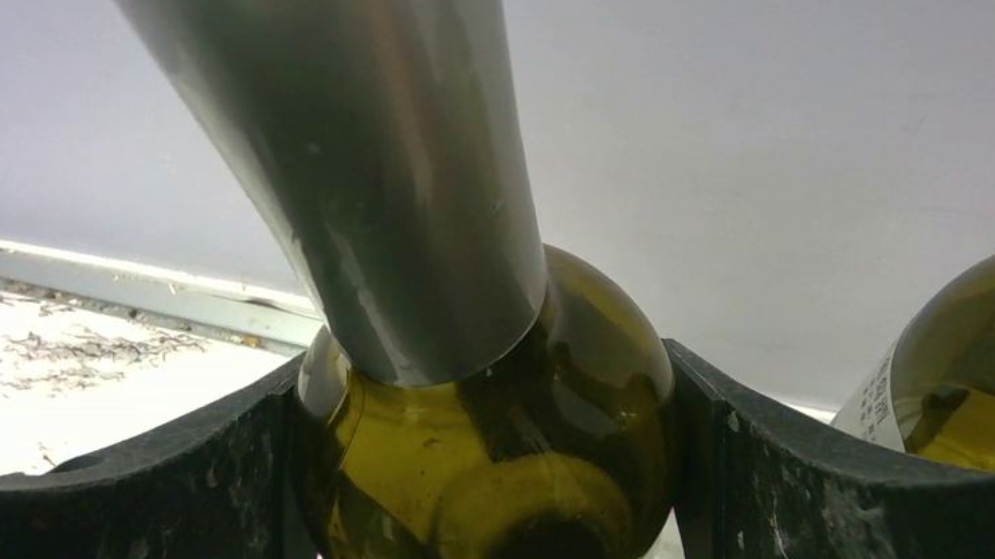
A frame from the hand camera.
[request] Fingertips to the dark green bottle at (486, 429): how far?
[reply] Roughly 7.2 cm
